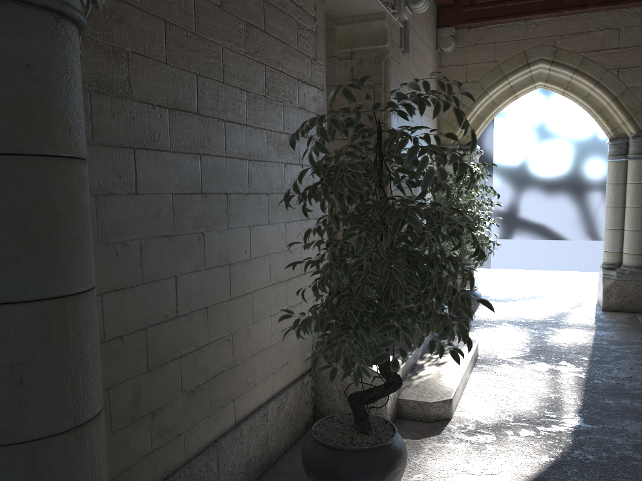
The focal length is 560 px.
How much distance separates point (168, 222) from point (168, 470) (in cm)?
82

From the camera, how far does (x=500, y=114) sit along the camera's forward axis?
24.8 ft

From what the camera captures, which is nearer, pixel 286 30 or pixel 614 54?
pixel 286 30

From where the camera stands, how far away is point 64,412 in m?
0.94

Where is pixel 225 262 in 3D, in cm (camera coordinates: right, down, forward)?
(-37, -1, 213)

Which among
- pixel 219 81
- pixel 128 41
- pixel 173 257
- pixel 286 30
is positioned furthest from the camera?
pixel 286 30

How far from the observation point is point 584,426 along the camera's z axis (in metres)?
2.90

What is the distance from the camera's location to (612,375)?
368cm

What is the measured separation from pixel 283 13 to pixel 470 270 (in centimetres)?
145

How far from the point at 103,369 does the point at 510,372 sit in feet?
9.66

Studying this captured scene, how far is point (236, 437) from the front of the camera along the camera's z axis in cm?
222

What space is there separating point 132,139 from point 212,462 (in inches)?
46.9

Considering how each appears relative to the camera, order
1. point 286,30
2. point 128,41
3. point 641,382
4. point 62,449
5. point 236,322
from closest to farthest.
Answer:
point 62,449 < point 128,41 < point 236,322 < point 286,30 < point 641,382

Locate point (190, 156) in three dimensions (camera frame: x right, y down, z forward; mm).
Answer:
(-445, -377, 1900)

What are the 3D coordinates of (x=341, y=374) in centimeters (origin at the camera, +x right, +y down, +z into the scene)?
(11, 56, 289)

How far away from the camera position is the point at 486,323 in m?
5.20

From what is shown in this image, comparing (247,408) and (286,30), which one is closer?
(247,408)

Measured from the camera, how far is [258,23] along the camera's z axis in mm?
2305

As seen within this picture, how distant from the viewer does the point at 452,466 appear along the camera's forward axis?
8.18 ft

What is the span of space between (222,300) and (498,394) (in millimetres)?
2028

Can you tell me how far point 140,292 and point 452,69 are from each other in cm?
517

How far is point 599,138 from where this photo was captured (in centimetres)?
715

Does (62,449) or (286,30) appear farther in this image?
(286,30)
